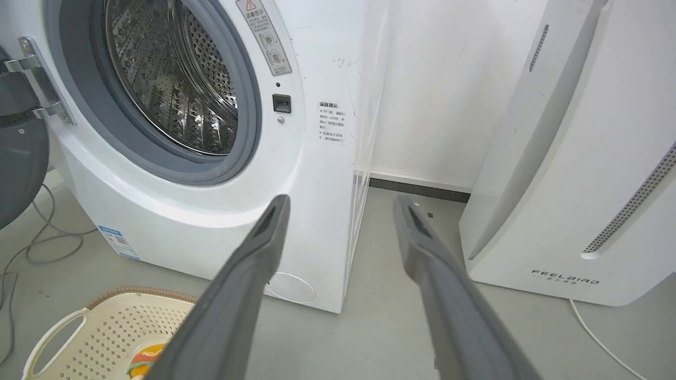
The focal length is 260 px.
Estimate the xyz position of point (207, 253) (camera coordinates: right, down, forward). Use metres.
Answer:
(-0.274, 0.137, 0.551)

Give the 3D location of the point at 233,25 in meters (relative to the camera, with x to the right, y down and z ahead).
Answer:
(-0.113, -0.182, 0.284)

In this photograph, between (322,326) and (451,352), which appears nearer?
(451,352)

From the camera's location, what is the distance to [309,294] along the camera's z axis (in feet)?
1.821

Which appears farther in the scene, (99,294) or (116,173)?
(99,294)

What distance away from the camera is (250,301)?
69mm

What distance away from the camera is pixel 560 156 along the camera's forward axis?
0.415 metres

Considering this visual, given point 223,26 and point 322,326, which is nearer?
point 223,26

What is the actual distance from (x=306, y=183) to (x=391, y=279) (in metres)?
0.443

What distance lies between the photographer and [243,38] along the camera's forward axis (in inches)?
11.38

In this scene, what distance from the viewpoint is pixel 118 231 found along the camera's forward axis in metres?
0.594

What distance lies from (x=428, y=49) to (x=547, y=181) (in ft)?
1.451

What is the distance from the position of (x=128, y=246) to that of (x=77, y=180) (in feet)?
0.670

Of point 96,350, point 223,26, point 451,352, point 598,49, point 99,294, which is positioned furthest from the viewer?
point 99,294

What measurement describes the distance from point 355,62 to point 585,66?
14.14 inches

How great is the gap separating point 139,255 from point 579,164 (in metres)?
0.954

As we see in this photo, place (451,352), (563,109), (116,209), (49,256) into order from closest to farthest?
(451,352) < (563,109) < (116,209) < (49,256)

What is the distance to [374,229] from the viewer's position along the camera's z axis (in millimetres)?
823

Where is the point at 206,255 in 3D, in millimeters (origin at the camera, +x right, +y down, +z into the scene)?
(-278, 144, 558)

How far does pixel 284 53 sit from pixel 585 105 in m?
0.436

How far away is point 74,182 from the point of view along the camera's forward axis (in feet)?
1.694

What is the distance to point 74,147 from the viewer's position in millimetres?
462

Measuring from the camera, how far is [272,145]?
36.7 centimetres
